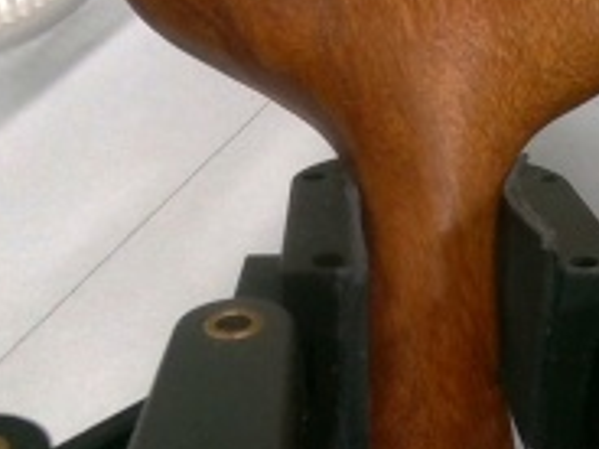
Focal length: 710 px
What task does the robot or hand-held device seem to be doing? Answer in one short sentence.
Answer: It seems to be gripping a brown wooden object by its narrow part.
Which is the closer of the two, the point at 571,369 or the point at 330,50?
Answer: The point at 571,369
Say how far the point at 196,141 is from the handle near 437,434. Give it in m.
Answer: About 0.184 meters
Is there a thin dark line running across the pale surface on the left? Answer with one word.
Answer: Yes
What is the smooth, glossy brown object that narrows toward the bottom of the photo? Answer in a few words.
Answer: A wooden object with a narrow neck
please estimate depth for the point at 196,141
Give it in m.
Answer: About 0.259 meters
